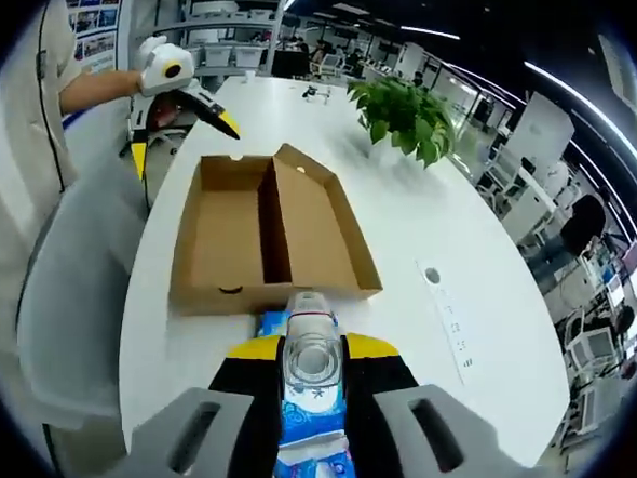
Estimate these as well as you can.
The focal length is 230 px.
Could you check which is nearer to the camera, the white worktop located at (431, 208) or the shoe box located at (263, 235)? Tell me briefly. The nearer one is the shoe box.
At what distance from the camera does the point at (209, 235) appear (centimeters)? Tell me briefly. Looks like 38.6 cm.
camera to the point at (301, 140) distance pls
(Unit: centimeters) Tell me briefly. About 71.0 cm from the camera.
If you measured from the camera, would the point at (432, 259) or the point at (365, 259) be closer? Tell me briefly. The point at (365, 259) sits closer.
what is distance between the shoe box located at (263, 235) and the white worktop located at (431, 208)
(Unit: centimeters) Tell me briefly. Around 50.7 cm.
